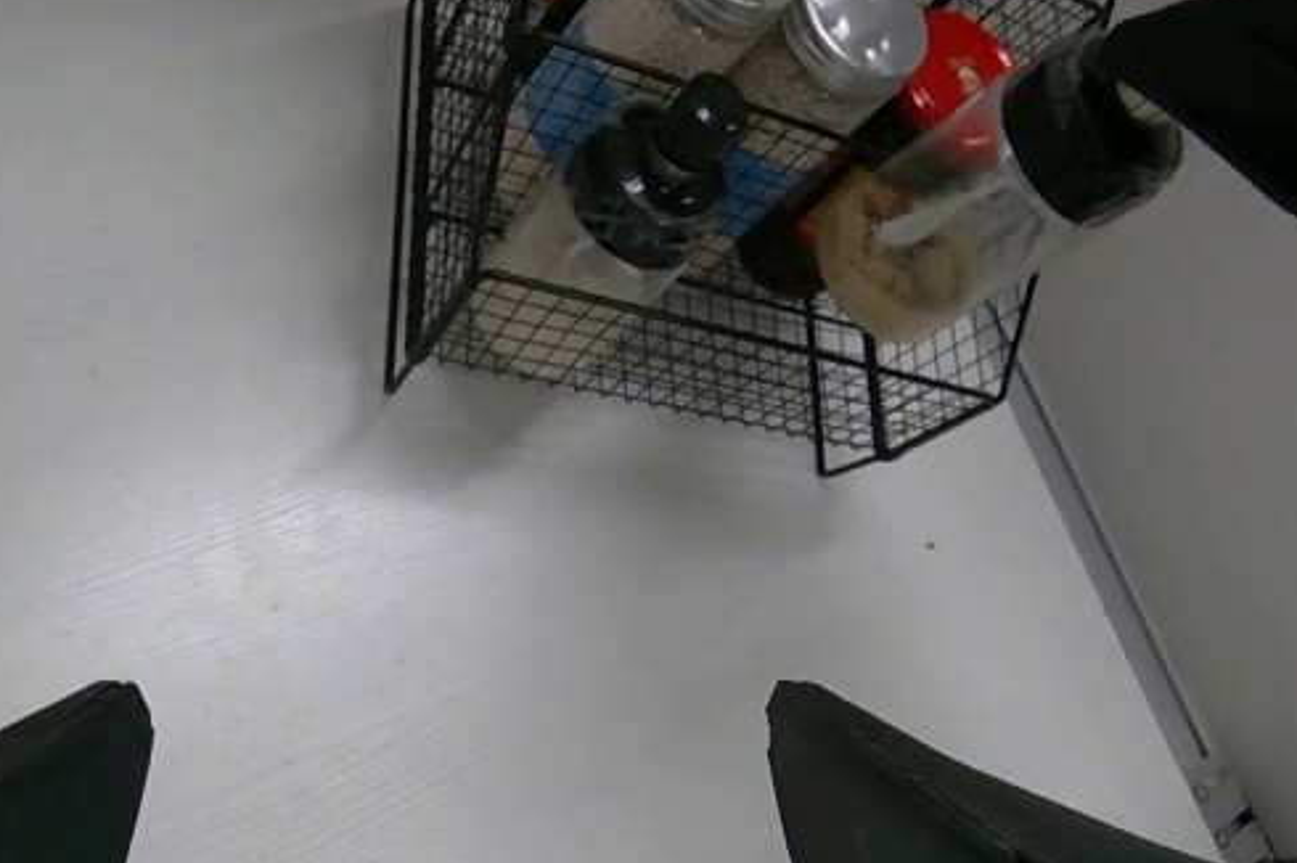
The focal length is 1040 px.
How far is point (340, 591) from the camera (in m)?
0.442
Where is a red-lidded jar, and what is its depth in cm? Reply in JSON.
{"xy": [962, 59], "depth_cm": 41.2}
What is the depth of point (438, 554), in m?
0.463
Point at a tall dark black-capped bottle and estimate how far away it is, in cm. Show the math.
Position in the image: (623, 218)
Edges: (563, 170), (676, 278)
Apparent size = sqrt((676 - 563)^2 + (278 - 170)^2) = 156 px
Actual size ≈ 5.7 cm
Distance from the camera = focal length * actual size / apparent size = 1040 * 5.7 / 156 = 38.0 cm
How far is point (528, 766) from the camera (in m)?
0.454
